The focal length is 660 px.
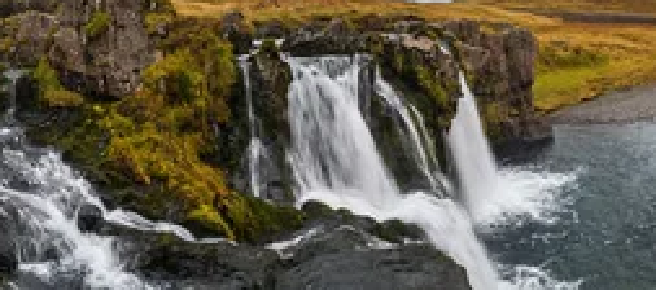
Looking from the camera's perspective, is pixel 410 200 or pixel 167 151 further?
pixel 410 200

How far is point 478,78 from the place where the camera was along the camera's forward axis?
49749 mm

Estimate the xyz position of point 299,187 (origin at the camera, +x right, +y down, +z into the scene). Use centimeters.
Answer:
(-95, 177, 2818)

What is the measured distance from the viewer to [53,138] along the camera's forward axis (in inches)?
983

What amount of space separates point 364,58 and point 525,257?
1468cm

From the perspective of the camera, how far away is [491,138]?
49296mm

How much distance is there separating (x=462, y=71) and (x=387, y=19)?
40.7 ft

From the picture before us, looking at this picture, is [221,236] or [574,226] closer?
[221,236]

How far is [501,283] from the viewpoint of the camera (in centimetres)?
2353

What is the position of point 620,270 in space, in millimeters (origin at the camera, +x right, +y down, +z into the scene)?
(11452, 4923, 24040)

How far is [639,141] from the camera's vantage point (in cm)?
4683

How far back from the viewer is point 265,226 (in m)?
22.6

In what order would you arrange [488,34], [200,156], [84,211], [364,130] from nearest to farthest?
1. [84,211]
2. [200,156]
3. [364,130]
4. [488,34]

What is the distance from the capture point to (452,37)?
46.2m

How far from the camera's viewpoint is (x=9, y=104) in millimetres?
28371

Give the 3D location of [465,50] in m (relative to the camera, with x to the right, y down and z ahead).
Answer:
(10.22, -6.98, 47.87)

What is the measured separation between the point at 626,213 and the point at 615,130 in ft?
74.5

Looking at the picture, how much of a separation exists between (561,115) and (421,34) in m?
23.9

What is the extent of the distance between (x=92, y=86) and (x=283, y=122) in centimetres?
723

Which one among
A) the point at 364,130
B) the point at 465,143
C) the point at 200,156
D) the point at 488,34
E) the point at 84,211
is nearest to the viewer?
the point at 84,211

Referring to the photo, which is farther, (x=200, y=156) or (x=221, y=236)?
(x=200, y=156)

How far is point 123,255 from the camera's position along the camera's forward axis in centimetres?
1907

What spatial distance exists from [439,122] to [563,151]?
1432 cm
